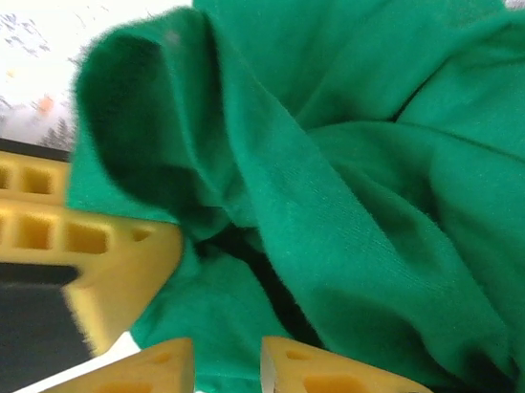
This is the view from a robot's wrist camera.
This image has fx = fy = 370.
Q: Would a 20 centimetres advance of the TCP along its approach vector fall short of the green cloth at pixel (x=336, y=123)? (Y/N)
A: N
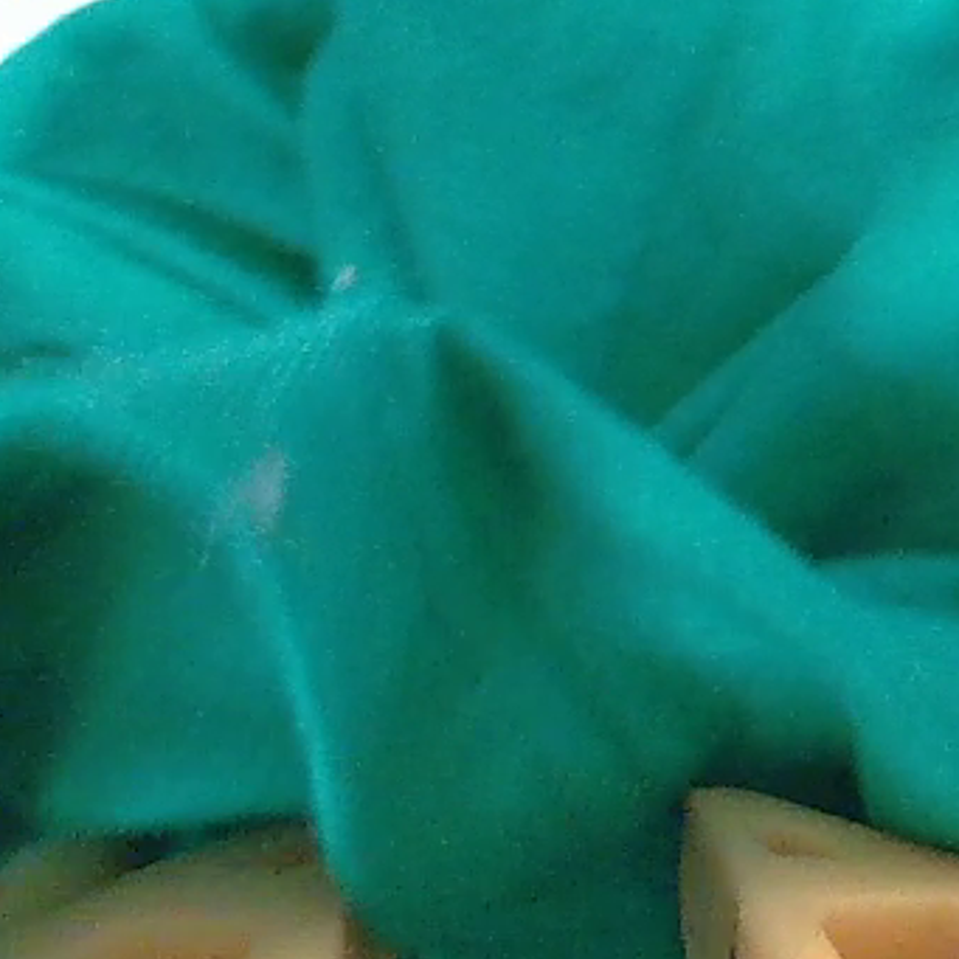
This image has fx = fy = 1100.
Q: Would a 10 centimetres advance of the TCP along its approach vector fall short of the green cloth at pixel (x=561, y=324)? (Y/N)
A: N
